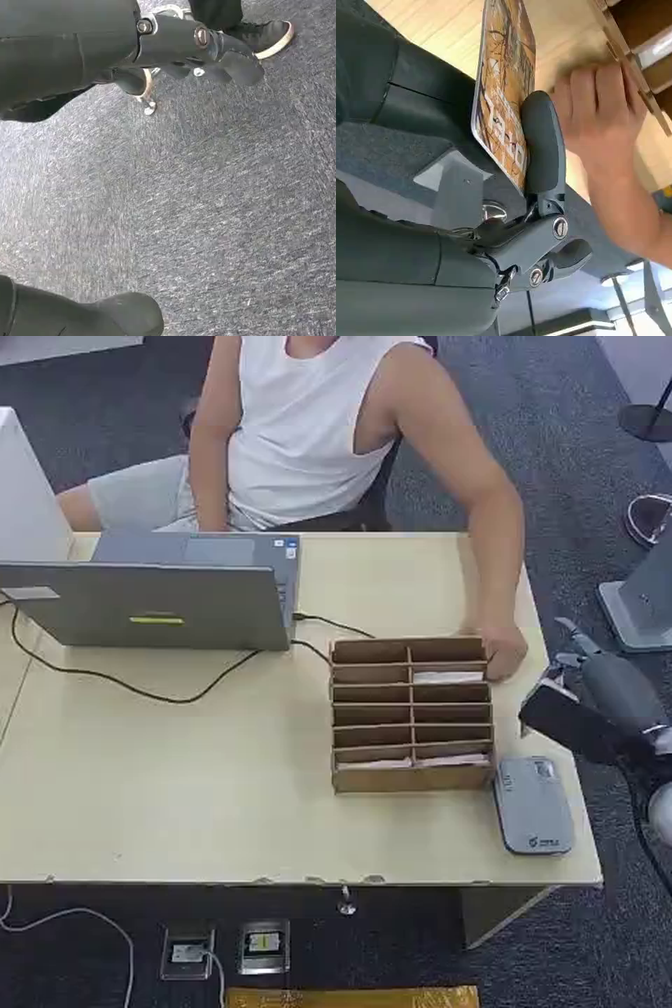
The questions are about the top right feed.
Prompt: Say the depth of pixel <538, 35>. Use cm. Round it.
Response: 26 cm

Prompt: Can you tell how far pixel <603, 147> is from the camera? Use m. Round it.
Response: 0.30 m

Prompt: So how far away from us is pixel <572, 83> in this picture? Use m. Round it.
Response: 0.28 m

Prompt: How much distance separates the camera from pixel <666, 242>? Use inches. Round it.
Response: 18 in

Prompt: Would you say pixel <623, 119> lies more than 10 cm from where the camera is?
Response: yep

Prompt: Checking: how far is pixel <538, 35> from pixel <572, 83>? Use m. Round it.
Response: 0.05 m

